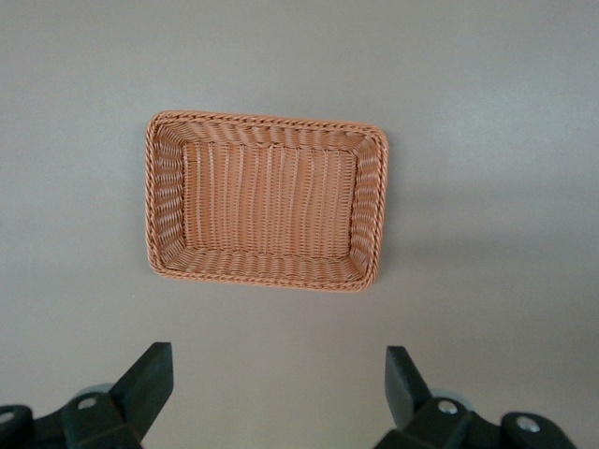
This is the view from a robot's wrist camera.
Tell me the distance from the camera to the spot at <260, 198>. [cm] I'd say 58.1 centimeters.
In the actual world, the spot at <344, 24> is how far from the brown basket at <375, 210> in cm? I get 28.5 centimeters.
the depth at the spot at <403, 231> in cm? That's 59.1 centimeters.
